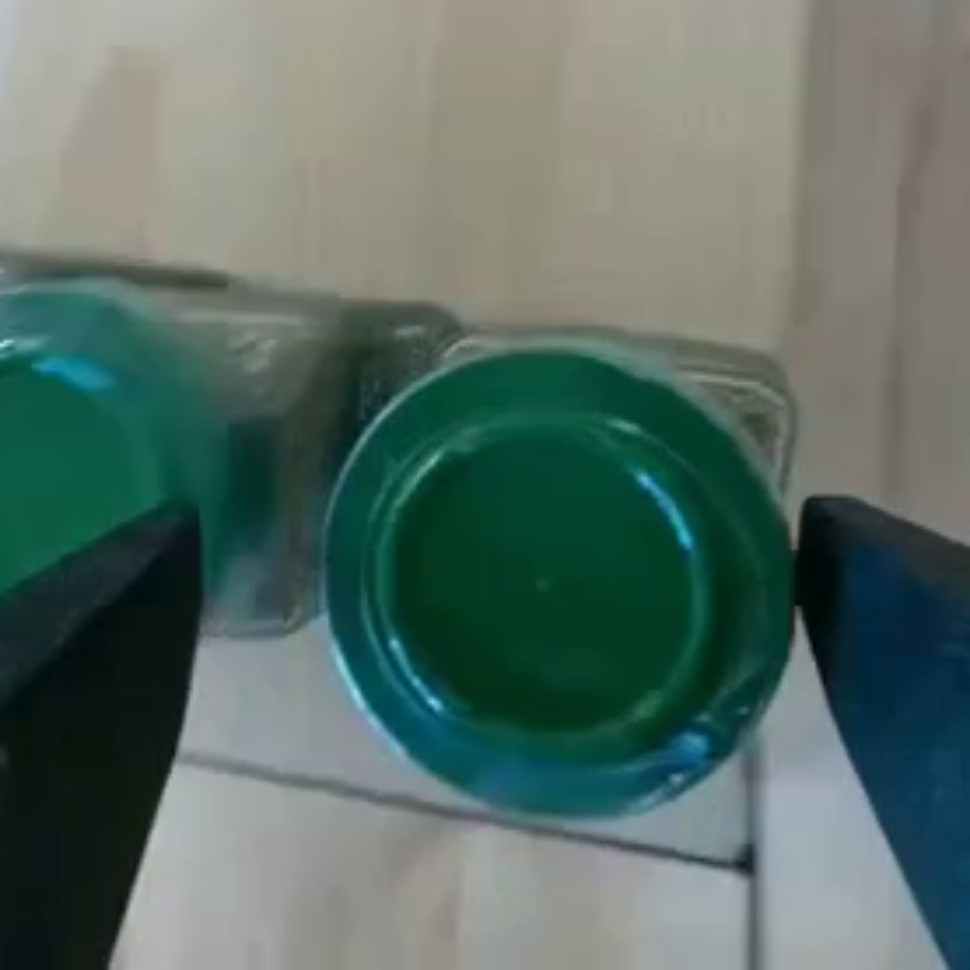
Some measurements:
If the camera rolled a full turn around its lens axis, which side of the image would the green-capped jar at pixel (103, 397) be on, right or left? Left.
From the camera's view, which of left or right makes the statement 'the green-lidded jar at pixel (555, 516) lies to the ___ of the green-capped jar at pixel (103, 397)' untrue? Left.
